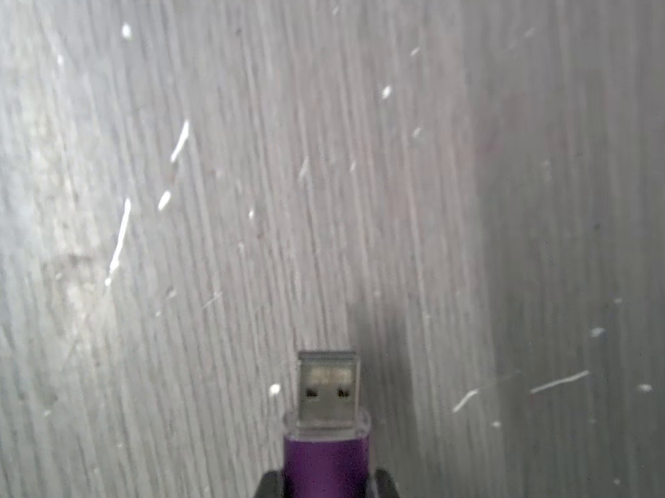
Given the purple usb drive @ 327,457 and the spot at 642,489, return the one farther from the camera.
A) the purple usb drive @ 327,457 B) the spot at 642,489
B
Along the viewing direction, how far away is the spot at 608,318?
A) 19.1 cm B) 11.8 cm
B
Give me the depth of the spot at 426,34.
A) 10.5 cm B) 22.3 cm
A
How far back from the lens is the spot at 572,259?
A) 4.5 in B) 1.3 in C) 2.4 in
A
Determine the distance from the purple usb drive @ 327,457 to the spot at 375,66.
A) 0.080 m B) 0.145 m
A
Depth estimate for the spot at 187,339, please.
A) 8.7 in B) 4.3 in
B
